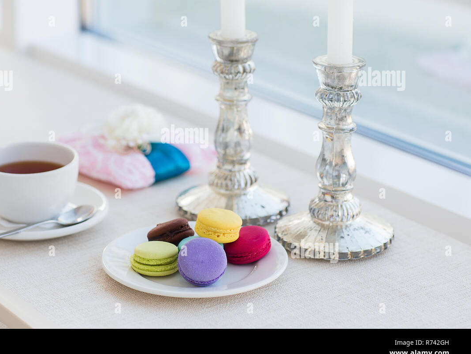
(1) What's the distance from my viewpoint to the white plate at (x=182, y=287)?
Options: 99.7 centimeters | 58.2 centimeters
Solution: 99.7 centimeters
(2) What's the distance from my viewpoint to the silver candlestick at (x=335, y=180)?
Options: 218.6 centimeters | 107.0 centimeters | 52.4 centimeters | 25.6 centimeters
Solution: 107.0 centimeters
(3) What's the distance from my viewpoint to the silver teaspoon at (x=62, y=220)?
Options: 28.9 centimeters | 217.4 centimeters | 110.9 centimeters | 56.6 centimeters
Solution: 110.9 centimeters
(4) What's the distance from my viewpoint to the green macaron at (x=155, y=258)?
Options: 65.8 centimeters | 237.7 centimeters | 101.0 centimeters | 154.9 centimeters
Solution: 101.0 centimeters
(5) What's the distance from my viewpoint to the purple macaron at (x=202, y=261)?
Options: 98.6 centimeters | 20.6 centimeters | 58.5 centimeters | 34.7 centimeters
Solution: 98.6 centimeters
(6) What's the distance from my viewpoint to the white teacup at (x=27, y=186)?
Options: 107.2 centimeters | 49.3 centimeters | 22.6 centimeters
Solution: 107.2 centimeters
